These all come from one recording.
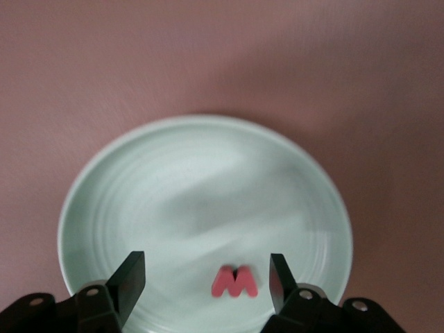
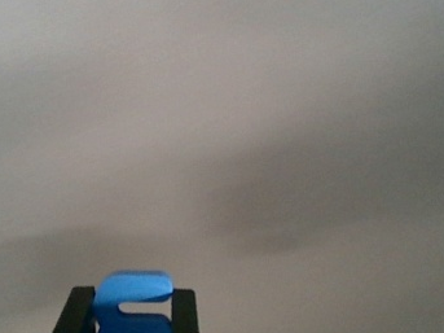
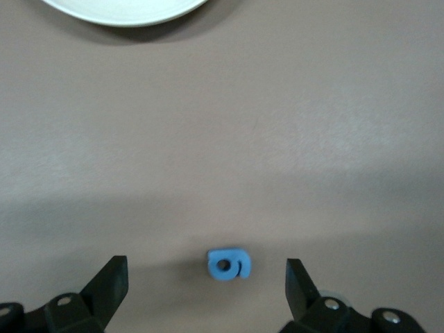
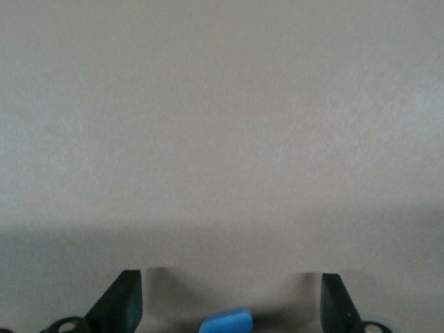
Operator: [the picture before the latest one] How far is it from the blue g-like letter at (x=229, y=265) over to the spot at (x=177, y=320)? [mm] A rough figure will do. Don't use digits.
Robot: Sixty millimetres
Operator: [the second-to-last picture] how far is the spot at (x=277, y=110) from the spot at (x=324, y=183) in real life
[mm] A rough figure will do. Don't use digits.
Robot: Seventy-two millimetres
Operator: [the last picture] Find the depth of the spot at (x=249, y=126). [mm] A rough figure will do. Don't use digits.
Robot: One hundred sixty millimetres
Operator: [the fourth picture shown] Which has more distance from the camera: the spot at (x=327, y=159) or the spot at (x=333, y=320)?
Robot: The spot at (x=327, y=159)
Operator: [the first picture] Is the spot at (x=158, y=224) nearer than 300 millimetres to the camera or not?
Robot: Yes
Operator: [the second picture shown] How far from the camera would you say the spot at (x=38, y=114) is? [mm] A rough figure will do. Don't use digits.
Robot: Two hundred three millimetres
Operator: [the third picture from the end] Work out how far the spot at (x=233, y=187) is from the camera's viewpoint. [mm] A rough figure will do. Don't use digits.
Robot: Two hundred twenty-four millimetres
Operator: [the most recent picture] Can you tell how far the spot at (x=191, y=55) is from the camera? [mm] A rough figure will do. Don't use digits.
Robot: One hundred sixty-four millimetres
